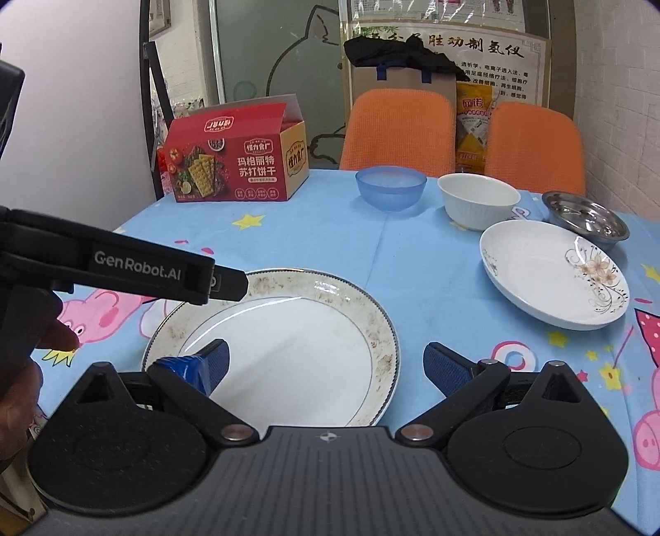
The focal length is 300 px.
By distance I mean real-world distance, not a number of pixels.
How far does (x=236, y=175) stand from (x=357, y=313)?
0.341 meters

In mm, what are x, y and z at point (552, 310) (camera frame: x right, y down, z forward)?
(211, 40, 234)

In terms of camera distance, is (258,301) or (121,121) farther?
(121,121)

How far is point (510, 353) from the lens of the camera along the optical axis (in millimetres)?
207

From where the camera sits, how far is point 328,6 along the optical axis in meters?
1.079

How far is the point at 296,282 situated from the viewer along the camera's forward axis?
26.0 cm

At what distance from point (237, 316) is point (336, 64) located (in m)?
1.446

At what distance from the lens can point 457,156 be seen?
3.746 ft

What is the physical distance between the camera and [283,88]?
55.75 inches

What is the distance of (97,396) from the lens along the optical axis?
0.065 m

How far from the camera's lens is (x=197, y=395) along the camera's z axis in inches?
2.69

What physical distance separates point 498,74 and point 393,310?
134.7 cm

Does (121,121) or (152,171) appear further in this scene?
(152,171)

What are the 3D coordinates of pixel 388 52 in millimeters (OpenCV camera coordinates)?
(237, -853, 987)

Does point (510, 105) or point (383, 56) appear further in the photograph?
point (383, 56)

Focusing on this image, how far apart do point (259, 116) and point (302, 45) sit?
1207 mm

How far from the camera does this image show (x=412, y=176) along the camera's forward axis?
1.458 feet
